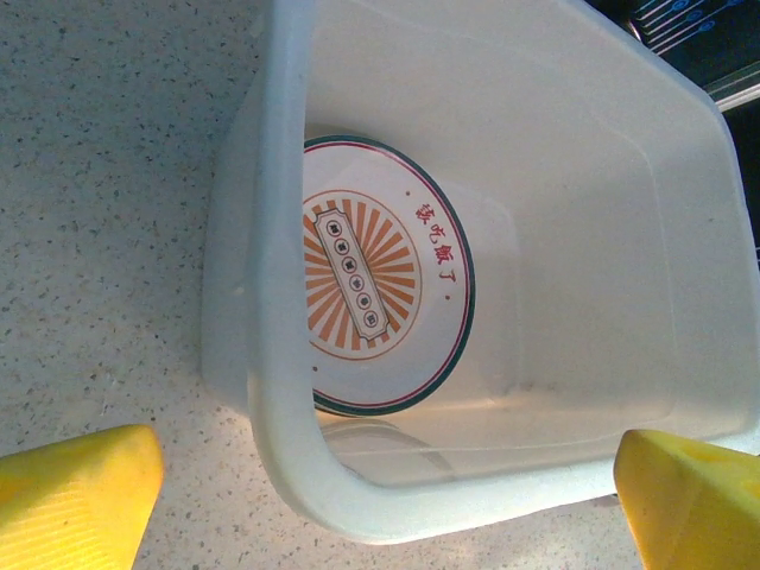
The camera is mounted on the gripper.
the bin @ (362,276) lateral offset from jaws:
0.016 meters to the left
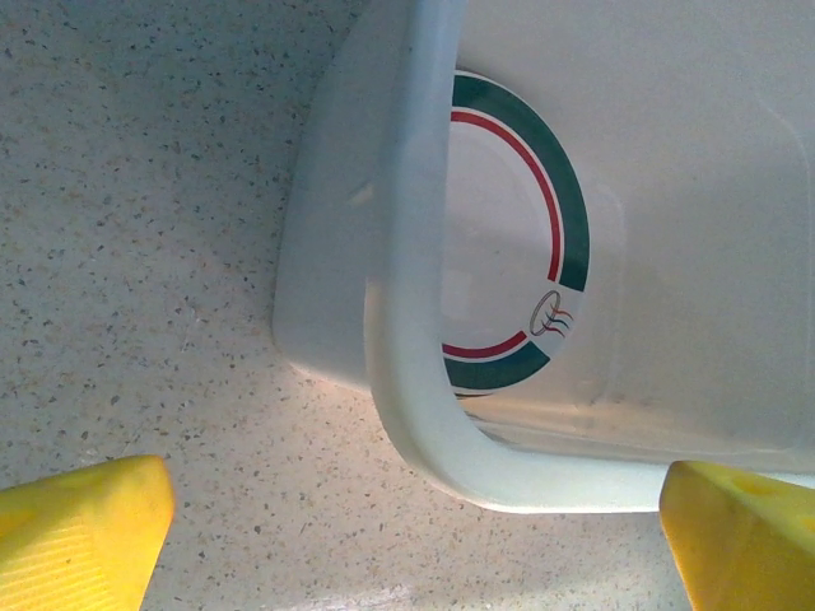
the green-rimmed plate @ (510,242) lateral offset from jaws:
0.057 meters to the right
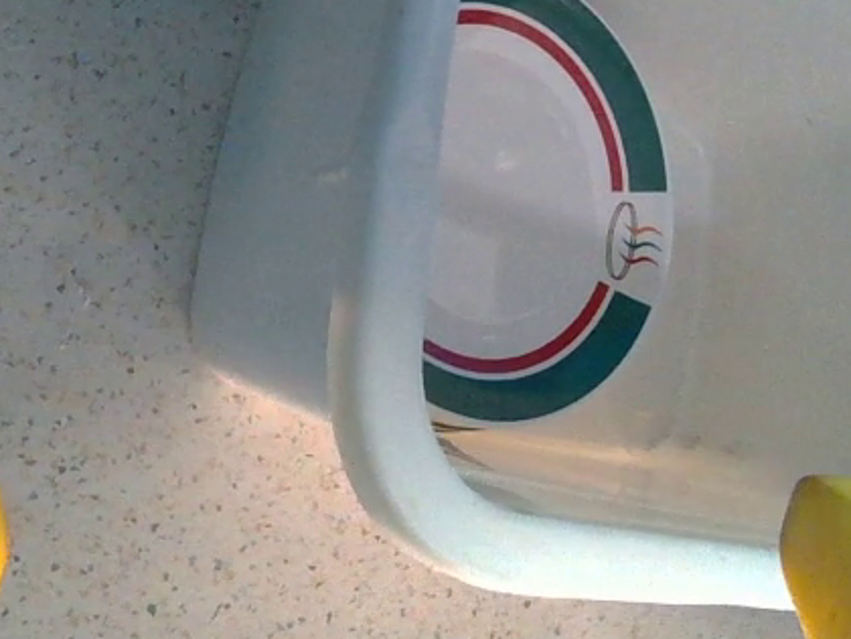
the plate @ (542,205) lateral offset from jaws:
0.063 meters to the right
